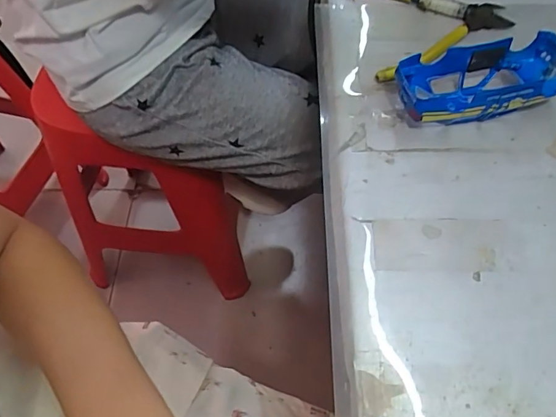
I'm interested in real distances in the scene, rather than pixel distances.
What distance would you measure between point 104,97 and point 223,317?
1.954 ft

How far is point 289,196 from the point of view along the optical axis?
0.941 meters

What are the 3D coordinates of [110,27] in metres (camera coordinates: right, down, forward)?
(-0.198, -0.214, 0.577)

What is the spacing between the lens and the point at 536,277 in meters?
0.284

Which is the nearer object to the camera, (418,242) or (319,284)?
(418,242)

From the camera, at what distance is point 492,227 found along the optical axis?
1.006 ft

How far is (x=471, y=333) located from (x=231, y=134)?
1.465 ft

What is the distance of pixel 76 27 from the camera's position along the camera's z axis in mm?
566

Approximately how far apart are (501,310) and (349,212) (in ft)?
0.378

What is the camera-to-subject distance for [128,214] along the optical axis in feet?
4.179

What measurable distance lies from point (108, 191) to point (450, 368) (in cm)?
117.3

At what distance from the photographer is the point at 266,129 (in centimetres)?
62.9

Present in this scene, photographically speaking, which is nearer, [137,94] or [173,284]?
[137,94]

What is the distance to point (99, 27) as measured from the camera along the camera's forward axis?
571mm

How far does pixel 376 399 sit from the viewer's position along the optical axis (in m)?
0.246

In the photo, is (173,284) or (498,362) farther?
(173,284)

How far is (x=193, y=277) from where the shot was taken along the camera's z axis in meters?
1.121

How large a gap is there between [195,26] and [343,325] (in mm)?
526

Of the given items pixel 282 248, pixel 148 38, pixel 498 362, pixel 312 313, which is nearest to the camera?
pixel 498 362

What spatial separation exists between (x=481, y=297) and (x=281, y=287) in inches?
32.78

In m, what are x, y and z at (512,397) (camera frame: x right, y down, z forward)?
(0.129, 0.104, 0.243)

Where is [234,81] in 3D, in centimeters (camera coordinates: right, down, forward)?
(-5.7, -17.0, 63.7)

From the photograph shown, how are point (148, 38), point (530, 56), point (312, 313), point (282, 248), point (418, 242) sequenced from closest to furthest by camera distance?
point (418, 242) → point (530, 56) → point (148, 38) → point (312, 313) → point (282, 248)
